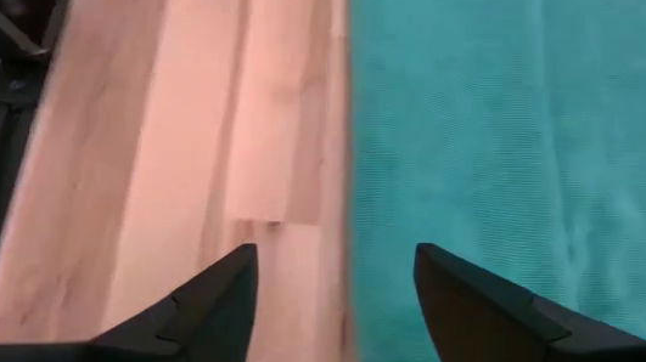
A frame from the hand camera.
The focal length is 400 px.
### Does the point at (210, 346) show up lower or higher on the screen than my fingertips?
Lower

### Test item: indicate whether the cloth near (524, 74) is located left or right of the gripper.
Right

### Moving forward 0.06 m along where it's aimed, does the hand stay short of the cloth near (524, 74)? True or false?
True

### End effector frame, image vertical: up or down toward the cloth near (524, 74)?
Up

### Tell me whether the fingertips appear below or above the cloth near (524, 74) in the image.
Below

